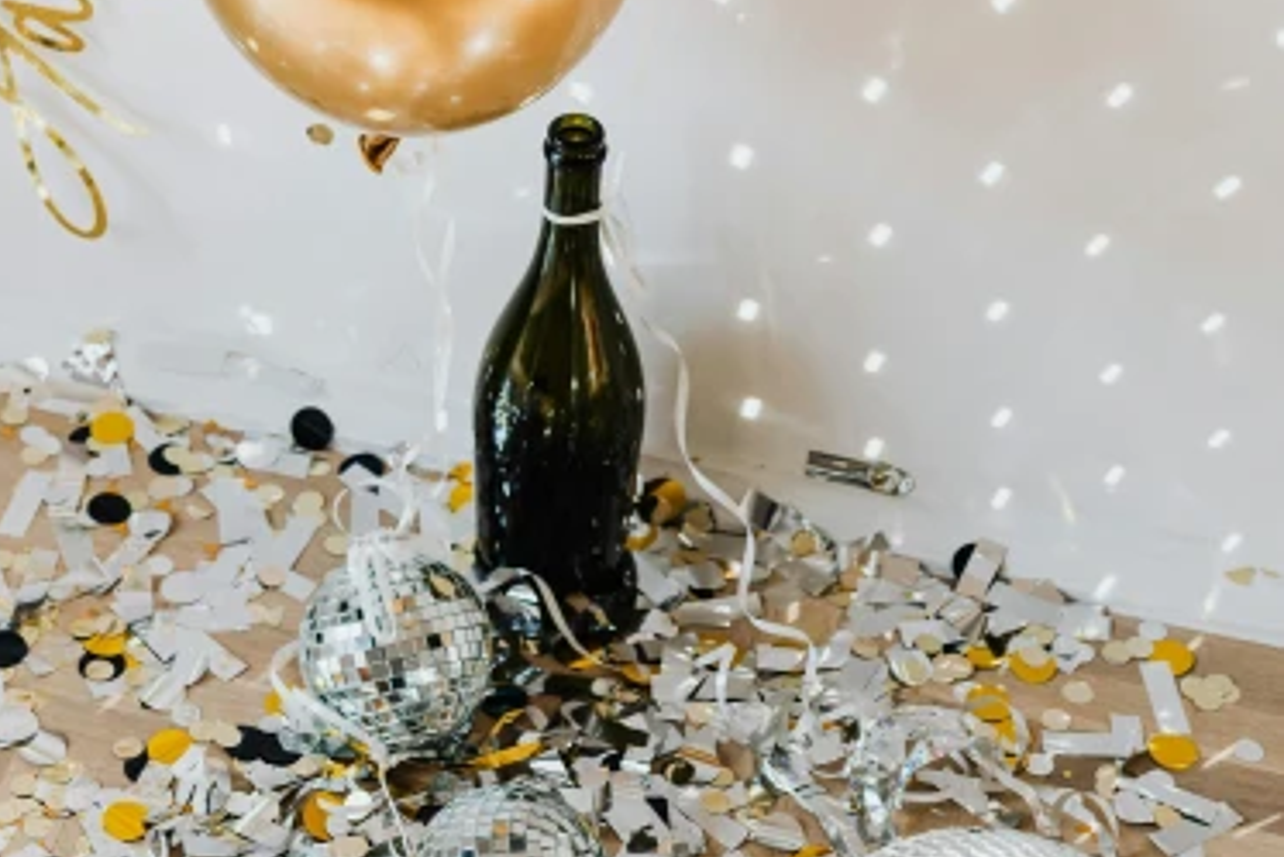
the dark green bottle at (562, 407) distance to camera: 8.1 feet
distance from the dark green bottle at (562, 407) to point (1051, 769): 1.2 feet
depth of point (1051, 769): 8.0 feet
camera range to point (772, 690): 8.1 feet
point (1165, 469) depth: 8.3 feet
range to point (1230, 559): 8.3 feet
